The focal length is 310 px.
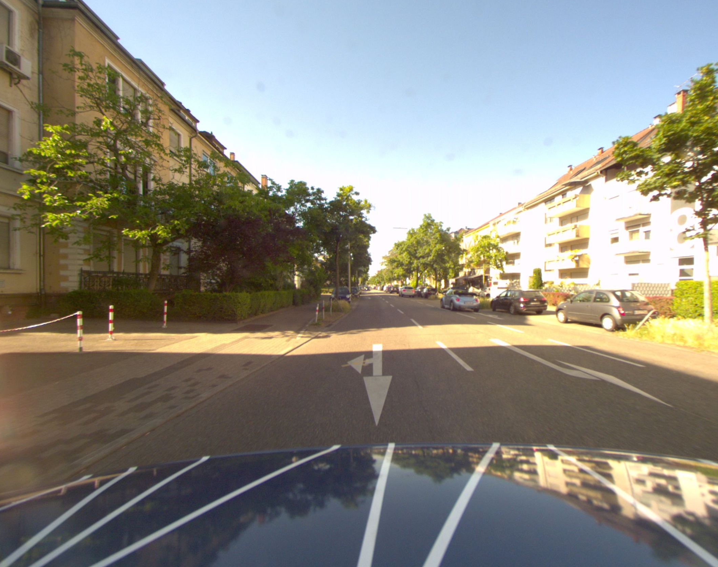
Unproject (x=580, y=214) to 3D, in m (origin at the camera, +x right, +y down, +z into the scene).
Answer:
(21.40, -6.70, 27.62)

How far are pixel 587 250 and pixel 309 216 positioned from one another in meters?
25.7

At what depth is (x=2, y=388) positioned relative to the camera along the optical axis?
577 centimetres

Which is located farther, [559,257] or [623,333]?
[559,257]

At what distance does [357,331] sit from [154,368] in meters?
6.44

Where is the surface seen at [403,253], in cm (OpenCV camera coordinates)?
(611, -391, 4054)

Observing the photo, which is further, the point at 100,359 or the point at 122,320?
the point at 122,320

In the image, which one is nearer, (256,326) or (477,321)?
(256,326)

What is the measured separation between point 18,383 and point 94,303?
7838mm

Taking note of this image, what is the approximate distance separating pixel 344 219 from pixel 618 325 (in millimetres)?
15673

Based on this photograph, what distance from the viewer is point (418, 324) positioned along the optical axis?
1296 cm

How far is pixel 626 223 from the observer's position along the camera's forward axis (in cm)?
2242

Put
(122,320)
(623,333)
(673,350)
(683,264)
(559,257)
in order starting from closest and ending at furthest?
(673,350)
(623,333)
(122,320)
(683,264)
(559,257)

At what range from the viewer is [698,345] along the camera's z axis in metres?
7.16

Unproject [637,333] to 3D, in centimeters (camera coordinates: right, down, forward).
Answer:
(888, 159, 890)

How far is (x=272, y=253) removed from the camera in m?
14.7

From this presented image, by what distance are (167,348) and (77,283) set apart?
773cm

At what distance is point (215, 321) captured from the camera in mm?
12734

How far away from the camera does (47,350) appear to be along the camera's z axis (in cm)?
852

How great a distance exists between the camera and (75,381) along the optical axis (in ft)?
20.0

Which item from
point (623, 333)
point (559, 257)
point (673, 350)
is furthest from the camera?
point (559, 257)

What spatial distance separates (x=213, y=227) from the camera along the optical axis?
14.1m

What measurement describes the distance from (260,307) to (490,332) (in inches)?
398
